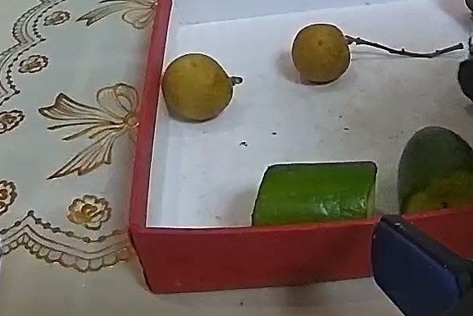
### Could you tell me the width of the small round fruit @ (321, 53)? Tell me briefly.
In reality, the small round fruit @ (321, 53) is 0.026 meters wide.

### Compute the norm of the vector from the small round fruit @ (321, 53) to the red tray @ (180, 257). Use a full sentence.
Taking depth into account, the small round fruit @ (321, 53) and the red tray @ (180, 257) are 0.124 meters apart.

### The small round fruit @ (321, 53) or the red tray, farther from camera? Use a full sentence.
Between the small round fruit @ (321, 53) and the red tray, the more distant from the lens is the small round fruit.

